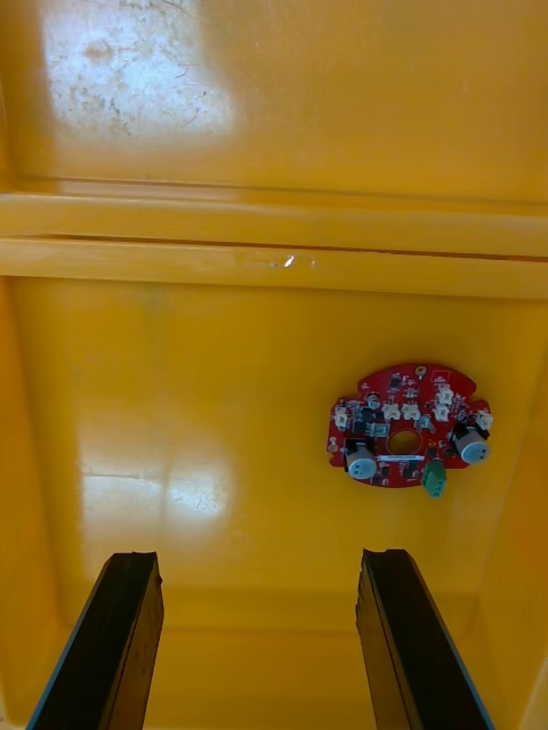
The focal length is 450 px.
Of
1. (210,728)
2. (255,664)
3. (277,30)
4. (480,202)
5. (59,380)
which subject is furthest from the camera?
(255,664)

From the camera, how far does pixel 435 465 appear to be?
10.62 inches

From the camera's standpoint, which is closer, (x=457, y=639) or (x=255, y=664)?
(x=255, y=664)

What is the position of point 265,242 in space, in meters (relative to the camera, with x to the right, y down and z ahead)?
(0.001, -0.043, 0.171)

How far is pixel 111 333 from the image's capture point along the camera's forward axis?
249 millimetres

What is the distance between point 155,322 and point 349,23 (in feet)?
0.559

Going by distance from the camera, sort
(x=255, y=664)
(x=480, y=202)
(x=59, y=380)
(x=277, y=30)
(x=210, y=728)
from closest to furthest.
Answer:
(x=277, y=30) → (x=480, y=202) → (x=59, y=380) → (x=210, y=728) → (x=255, y=664)

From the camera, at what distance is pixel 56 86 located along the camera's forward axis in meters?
0.208

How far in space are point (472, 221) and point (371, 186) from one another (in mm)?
69

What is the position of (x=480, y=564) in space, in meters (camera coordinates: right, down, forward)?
(0.151, 0.147, 0.310)

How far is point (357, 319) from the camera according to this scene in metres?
0.245

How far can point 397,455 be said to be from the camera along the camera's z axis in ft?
0.886

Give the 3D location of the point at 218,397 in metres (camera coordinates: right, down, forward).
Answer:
(-0.026, 0.025, 0.263)

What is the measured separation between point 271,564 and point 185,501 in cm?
7.7

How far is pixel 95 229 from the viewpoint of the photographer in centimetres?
16.9

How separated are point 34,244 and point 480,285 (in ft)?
0.570

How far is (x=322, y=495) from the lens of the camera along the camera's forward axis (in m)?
0.288

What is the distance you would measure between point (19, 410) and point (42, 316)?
5.8 cm

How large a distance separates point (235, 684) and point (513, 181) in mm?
354

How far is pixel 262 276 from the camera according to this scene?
176 millimetres

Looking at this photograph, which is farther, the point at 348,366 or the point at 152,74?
the point at 348,366

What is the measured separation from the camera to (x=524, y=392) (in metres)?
0.262
